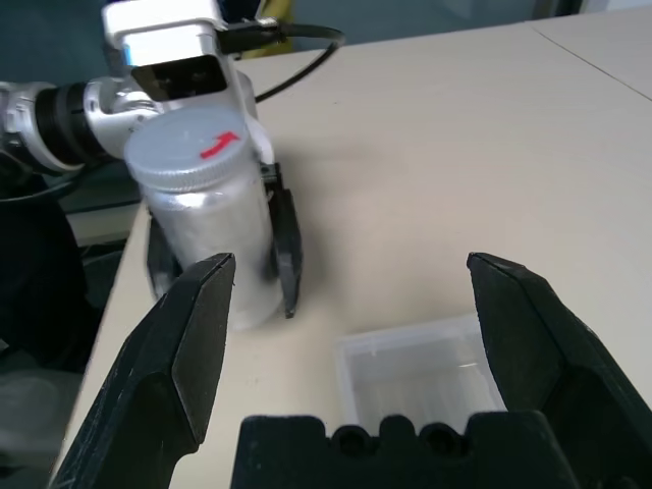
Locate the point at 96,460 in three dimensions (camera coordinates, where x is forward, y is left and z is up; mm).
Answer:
(61, 35, -34)

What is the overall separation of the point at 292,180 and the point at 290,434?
15.51 inches

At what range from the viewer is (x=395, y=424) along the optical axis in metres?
0.062

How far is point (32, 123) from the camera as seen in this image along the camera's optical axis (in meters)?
0.242

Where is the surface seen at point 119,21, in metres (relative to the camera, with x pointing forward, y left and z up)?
(0.169, 0.085, 0.095)

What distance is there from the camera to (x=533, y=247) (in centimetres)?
33.1

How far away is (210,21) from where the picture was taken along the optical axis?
0.185 meters

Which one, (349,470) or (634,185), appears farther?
(634,185)

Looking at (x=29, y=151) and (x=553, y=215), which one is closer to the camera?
(x=29, y=151)

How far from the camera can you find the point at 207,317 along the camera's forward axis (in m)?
0.100

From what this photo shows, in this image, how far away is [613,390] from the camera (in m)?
0.068

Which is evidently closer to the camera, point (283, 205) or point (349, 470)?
point (349, 470)

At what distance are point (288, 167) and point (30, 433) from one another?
36.8 cm

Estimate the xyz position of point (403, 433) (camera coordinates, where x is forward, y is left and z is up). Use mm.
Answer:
(61, -13, -29)

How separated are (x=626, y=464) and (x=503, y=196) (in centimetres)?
35.3

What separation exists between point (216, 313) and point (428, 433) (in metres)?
0.065

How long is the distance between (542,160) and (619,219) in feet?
0.343

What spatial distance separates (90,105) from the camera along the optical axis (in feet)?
0.789

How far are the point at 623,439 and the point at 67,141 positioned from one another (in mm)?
296

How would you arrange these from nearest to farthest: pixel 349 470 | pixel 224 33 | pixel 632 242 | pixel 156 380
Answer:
pixel 349 470 → pixel 156 380 → pixel 224 33 → pixel 632 242

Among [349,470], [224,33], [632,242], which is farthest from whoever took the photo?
[632,242]

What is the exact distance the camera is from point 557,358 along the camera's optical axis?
0.077 metres

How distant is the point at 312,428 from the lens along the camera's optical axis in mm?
61
